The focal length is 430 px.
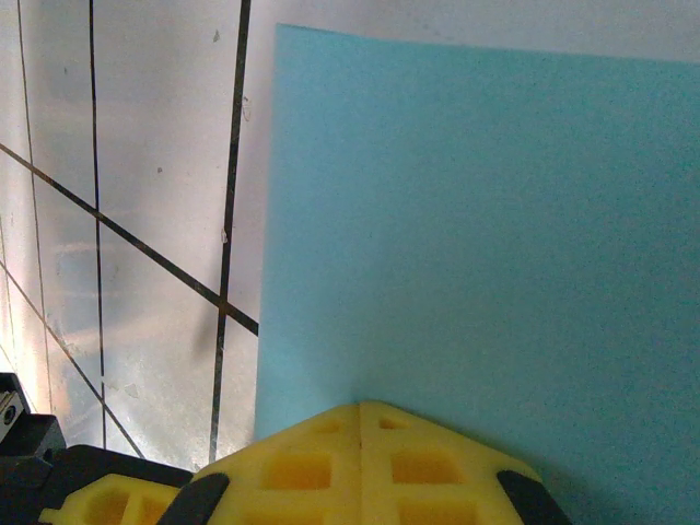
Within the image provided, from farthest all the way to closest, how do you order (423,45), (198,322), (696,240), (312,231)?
(198,322)
(312,231)
(423,45)
(696,240)

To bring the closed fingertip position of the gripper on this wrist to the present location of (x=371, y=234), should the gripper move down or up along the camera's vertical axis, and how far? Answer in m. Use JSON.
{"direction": "up", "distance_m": 0.041}

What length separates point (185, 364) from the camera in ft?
0.495

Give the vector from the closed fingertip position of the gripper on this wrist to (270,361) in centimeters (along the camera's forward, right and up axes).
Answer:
(2.3, -2.3, 0.9)

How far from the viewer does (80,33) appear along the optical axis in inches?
6.75

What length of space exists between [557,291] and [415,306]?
0.086ft

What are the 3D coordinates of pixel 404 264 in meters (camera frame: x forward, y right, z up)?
(0.082, 0.010, 0.001)

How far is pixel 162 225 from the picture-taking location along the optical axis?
0.147m

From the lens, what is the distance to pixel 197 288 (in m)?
0.137

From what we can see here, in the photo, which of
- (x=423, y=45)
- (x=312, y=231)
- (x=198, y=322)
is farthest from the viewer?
(x=198, y=322)

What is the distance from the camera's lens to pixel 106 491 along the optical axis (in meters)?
0.120

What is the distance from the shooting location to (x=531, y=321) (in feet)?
0.222

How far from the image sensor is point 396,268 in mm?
84

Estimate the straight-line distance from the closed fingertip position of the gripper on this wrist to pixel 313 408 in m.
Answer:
0.018

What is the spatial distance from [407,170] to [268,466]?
5.6 centimetres

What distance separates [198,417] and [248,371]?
0.042 meters

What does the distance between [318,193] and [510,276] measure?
0.045 metres

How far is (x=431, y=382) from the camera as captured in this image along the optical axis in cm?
8.2

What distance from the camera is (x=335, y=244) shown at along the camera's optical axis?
9.4 cm

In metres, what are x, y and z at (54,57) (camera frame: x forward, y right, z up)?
(0.196, -0.135, 0.096)

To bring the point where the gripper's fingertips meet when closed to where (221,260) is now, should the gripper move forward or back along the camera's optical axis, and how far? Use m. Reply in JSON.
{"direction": "forward", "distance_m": 0.032}

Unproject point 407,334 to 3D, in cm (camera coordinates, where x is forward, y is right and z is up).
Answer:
(8.4, 1.1, -1.3)

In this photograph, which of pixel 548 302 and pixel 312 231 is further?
pixel 312 231

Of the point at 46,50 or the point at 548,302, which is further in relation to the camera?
the point at 46,50

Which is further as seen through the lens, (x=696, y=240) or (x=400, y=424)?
(x=400, y=424)

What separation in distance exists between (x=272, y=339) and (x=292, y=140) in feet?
0.167

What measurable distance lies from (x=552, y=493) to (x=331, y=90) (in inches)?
3.29
